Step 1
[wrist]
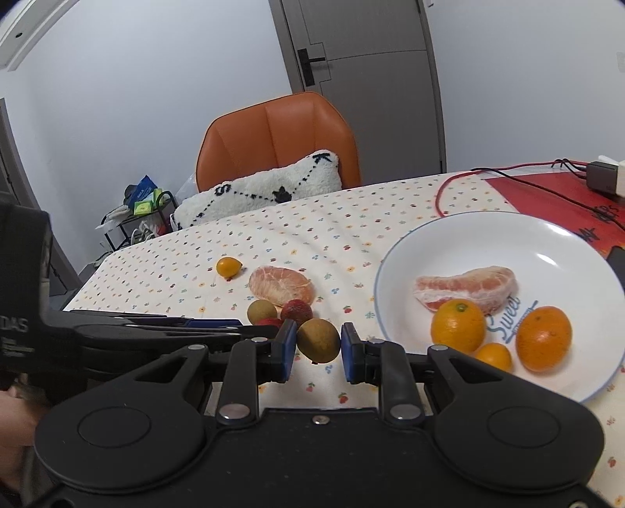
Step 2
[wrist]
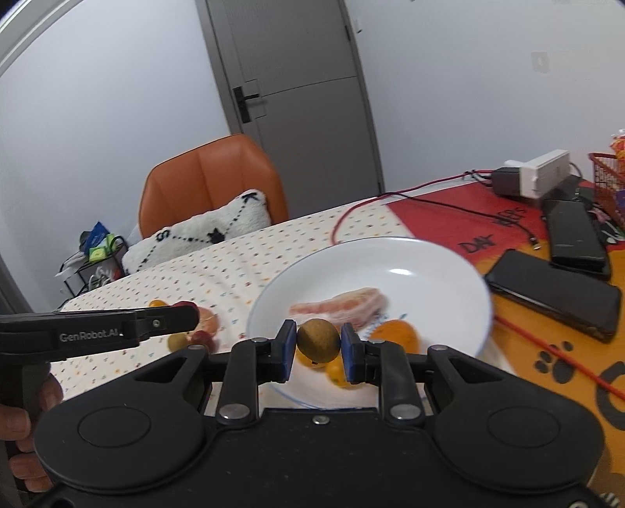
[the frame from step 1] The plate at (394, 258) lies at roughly 0.2 metres from the camera.
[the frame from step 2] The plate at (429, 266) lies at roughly 0.3 metres from the camera.
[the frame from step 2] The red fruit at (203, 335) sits 0.3 metres from the camera.
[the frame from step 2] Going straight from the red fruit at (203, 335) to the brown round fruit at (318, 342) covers 0.2 metres.
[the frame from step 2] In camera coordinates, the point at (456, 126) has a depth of 0.9 metres.
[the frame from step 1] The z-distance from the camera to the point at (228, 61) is 1.4 metres.
